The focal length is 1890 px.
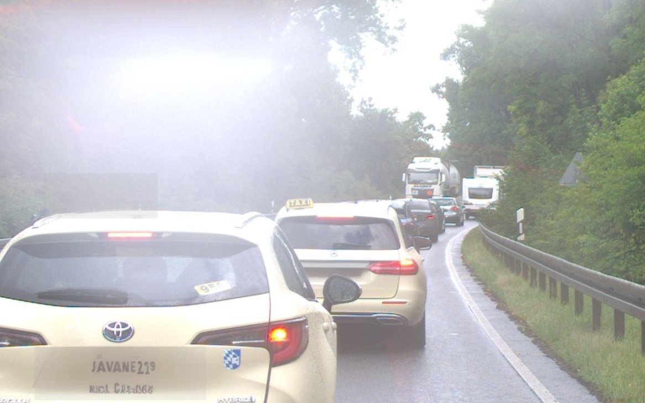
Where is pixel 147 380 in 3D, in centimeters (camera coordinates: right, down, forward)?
(-71, 72, 770)

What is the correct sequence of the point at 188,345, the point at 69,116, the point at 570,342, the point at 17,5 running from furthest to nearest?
the point at 69,116 → the point at 17,5 → the point at 570,342 → the point at 188,345

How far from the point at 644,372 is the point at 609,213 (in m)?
21.1

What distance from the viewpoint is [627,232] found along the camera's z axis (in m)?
35.6

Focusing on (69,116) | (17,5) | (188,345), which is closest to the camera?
(188,345)

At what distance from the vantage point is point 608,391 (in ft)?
48.9

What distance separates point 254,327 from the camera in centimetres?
781

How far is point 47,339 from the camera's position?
7714 mm

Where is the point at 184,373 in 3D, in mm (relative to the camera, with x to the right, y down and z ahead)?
(-565, 700, 7753)

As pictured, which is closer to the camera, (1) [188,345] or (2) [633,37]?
(1) [188,345]

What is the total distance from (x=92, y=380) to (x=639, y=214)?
91.7 ft

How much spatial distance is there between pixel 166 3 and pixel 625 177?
101 ft

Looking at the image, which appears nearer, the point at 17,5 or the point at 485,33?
the point at 17,5

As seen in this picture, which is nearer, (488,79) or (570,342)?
(570,342)

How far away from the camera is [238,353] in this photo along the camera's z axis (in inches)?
304

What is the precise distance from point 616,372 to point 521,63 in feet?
158

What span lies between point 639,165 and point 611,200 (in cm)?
85

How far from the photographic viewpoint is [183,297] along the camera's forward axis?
30.8 ft

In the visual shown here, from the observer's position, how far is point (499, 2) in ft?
201

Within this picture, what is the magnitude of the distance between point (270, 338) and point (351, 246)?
10.3m

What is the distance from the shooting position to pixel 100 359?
7.70m

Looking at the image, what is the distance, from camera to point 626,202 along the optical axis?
35.5 meters

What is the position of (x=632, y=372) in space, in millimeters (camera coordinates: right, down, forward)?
(2523, 1388, 15317)
